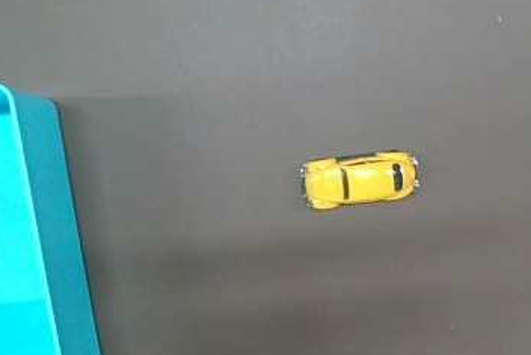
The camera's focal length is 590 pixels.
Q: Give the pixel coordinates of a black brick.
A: I'd need a view that shows the black brick, and this one doesn't.
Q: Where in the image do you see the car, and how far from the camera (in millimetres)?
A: x=361, y=182, 541 millimetres
